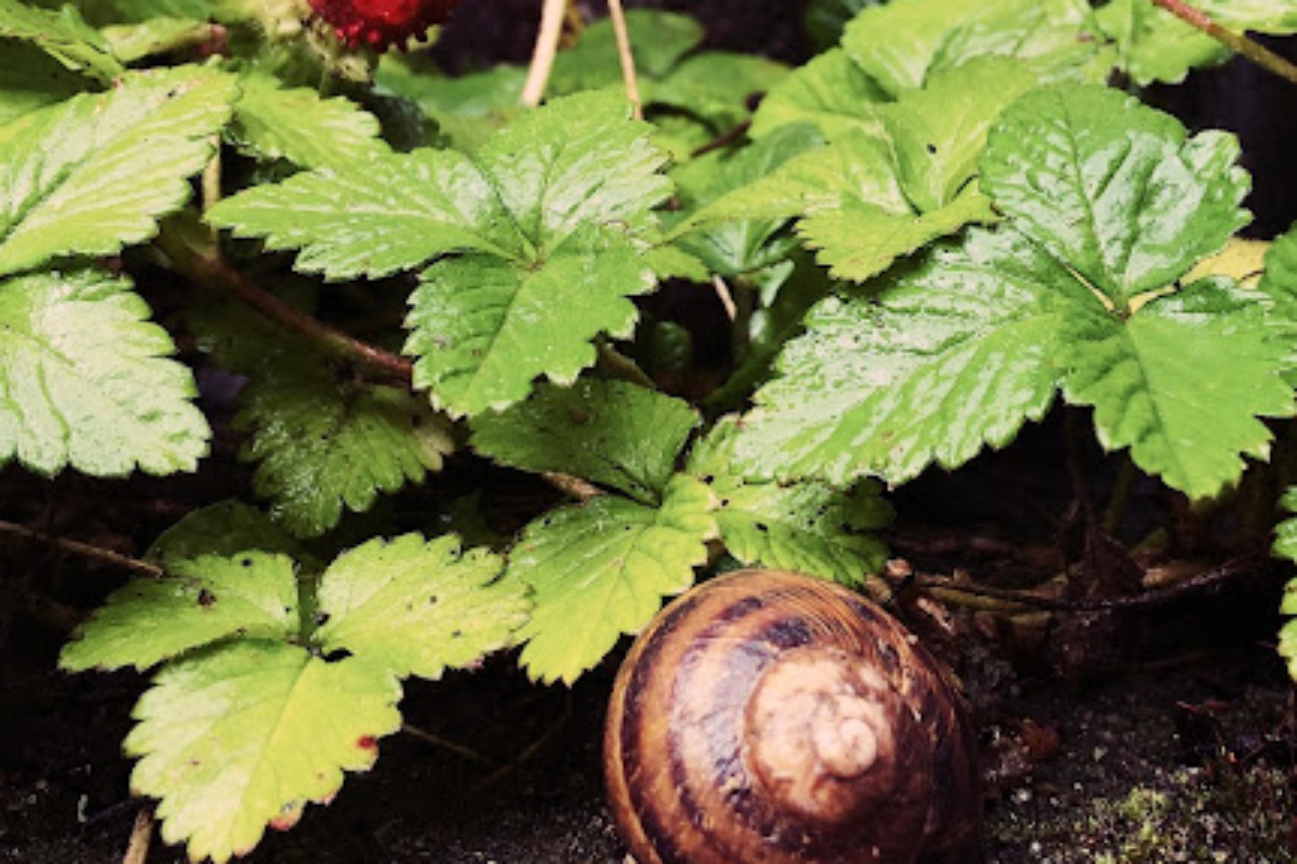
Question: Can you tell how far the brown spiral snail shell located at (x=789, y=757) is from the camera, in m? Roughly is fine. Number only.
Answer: 0.18

